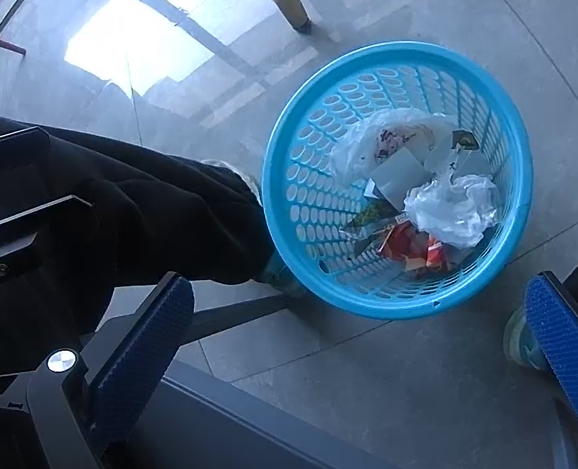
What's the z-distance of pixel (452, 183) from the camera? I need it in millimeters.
417 mm.
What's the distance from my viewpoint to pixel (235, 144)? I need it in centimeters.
76.0 cm.
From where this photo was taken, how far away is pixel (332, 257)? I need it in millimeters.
467 mm.
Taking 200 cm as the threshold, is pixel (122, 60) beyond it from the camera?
No.
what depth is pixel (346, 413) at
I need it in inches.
25.1 in.
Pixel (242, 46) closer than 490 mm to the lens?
No.
